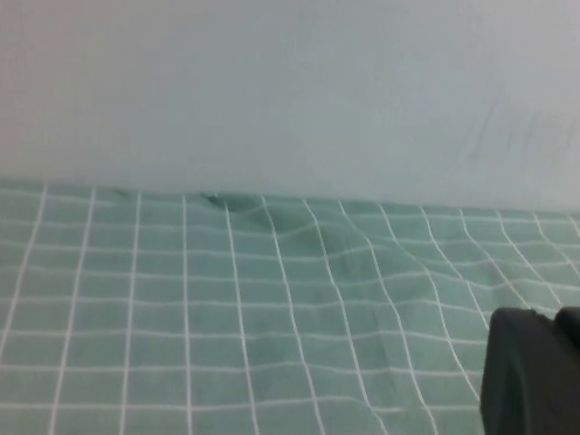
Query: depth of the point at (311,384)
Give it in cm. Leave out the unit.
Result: 56.1
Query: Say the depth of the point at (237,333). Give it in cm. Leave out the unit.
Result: 59.7
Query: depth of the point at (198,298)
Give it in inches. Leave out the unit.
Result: 24.7
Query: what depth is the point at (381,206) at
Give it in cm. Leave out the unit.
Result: 79.7
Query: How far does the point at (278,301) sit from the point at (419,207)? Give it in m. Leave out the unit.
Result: 0.244
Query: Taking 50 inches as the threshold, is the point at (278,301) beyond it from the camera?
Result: no
